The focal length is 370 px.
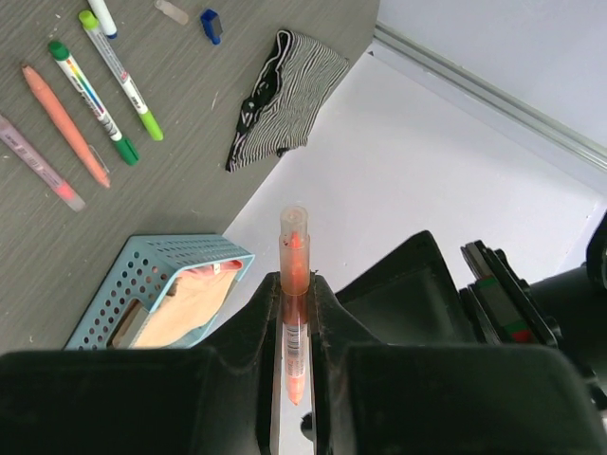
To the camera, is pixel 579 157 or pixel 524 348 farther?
pixel 579 157

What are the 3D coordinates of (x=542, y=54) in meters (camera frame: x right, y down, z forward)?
(0.443, -0.323, 0.671)

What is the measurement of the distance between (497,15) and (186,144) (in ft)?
1.995

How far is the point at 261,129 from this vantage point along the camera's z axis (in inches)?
23.01

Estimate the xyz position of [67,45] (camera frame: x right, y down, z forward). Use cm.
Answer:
(-15.9, -12.9, 25.4)

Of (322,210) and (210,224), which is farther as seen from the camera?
(322,210)

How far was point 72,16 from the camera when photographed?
24.5 cm

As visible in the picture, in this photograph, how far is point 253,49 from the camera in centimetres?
44.9

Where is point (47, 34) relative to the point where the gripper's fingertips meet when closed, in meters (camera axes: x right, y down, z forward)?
(-0.160, -0.146, 0.089)

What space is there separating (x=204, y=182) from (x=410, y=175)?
45.4 cm

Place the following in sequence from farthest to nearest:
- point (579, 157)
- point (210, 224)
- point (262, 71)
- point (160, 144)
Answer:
point (579, 157), point (210, 224), point (262, 71), point (160, 144)

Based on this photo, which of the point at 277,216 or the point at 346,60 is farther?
the point at 277,216

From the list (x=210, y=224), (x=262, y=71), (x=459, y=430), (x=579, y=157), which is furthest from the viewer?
(x=579, y=157)

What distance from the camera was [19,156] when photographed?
0.267 metres

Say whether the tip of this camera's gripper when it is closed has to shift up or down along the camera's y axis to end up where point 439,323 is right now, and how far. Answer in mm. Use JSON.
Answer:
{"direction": "down", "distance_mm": 27}

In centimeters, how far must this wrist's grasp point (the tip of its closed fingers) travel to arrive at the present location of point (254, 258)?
62.6

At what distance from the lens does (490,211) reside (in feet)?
2.537

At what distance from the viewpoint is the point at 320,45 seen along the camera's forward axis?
1.897 ft

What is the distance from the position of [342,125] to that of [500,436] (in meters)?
0.835

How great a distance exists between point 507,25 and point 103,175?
2.364 feet

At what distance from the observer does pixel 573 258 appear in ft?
2.459

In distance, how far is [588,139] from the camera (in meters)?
0.756

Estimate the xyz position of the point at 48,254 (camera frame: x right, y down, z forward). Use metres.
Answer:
(-0.242, 0.022, 0.357)

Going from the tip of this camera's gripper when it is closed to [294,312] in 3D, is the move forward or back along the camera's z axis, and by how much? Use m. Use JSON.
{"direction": "back", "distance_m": 0.024}

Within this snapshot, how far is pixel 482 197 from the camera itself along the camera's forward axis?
2.558ft

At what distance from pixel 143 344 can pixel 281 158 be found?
0.461 metres

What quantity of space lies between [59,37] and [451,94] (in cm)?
79.1
